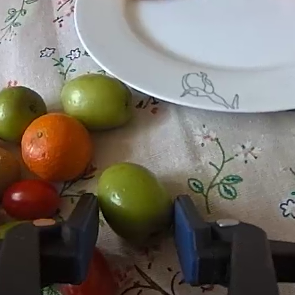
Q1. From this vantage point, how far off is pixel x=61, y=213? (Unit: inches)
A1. 7.3 inches.

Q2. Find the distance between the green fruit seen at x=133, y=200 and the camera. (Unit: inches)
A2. 6.3 inches.

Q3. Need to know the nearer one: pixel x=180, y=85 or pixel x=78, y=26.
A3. Pixel x=180, y=85.

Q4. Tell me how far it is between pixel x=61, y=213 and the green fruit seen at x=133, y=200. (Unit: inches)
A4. 1.8 inches.

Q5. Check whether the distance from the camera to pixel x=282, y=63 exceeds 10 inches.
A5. No.

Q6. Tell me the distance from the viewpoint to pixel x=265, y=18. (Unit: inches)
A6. 8.9 inches.

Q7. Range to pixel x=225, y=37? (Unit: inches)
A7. 8.8 inches.

